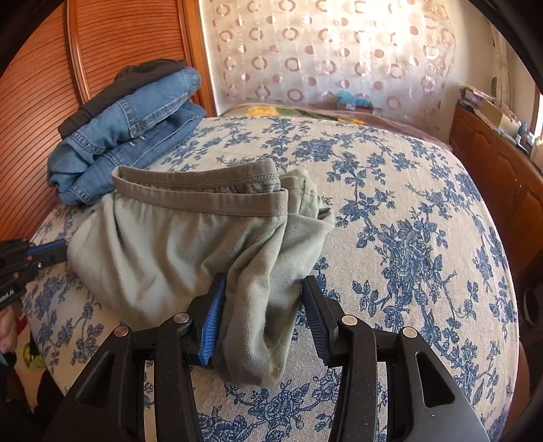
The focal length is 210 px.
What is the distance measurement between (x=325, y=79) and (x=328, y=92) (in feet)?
0.43

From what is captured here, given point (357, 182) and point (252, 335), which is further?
point (357, 182)

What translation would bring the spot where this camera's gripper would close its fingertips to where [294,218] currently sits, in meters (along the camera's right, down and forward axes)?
(0.017, -0.041, 0.000)

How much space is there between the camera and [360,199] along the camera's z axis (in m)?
0.18

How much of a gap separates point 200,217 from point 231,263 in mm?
38

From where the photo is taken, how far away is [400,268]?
12.6 centimetres

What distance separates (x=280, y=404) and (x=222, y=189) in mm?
132

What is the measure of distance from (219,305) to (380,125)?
1.25 metres

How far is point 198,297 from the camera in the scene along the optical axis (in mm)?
94

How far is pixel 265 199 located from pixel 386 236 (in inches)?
4.01

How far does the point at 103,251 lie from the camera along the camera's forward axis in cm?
12.5

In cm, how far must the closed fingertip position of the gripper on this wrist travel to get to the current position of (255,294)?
3.0

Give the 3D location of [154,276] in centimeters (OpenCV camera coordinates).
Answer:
(-7.2, 3.3, 11.9)

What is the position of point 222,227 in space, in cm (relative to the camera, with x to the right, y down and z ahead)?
(-2.7, 0.1, 12.7)

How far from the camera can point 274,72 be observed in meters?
1.58

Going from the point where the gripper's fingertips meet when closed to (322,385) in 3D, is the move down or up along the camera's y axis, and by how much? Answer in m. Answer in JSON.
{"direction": "down", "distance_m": 0.048}

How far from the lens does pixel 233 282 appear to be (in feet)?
0.37

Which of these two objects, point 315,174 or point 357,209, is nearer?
point 357,209

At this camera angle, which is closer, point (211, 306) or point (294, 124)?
point (211, 306)

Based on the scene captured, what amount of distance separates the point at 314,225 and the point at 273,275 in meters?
0.04

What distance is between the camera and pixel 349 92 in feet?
4.89

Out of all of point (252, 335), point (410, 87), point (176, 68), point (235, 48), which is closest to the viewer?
point (252, 335)

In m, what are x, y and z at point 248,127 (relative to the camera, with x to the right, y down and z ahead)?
(-0.028, -0.158, 0.314)

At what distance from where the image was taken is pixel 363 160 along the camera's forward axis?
0.22m

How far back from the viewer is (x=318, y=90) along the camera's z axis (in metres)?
1.58

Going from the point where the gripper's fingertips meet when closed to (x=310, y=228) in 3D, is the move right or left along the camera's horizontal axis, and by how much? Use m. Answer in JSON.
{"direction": "right", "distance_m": 0.026}

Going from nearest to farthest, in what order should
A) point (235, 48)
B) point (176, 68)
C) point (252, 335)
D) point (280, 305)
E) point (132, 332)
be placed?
point (132, 332) < point (252, 335) < point (280, 305) < point (176, 68) < point (235, 48)
